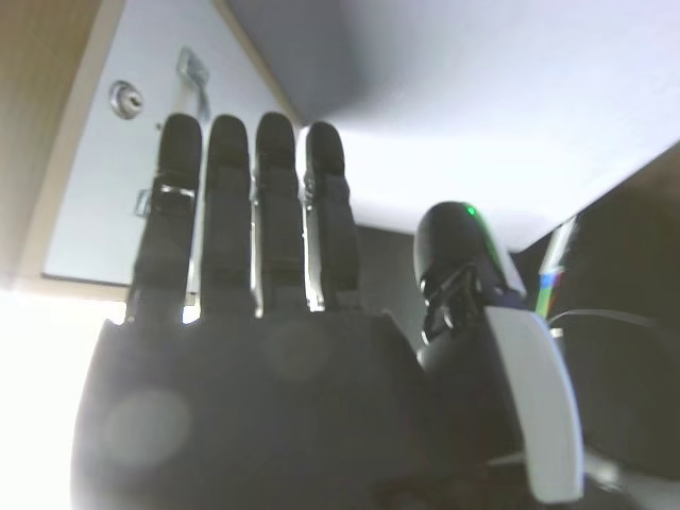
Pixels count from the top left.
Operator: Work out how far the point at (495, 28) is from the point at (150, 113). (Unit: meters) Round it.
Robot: 0.28 meters.
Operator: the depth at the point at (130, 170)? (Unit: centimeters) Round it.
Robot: 24 centimeters.
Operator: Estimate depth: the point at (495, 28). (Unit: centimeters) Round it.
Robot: 26 centimeters.
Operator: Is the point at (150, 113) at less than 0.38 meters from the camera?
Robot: Yes.
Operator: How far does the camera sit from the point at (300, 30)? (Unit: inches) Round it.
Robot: 12 inches.
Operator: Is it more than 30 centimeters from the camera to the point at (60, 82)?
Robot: No.
